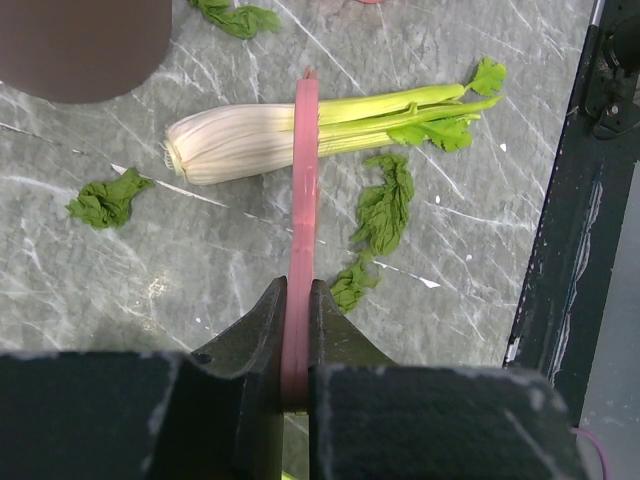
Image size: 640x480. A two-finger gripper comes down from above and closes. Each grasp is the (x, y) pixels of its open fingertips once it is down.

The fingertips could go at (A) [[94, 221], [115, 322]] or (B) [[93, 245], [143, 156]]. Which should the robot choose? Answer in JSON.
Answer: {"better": "B", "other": "finger_hits_object"}

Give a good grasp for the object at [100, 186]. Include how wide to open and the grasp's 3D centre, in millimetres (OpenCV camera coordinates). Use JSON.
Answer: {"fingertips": [[84, 241], [140, 154]], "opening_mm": 83, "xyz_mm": [-167, -37, 316]}

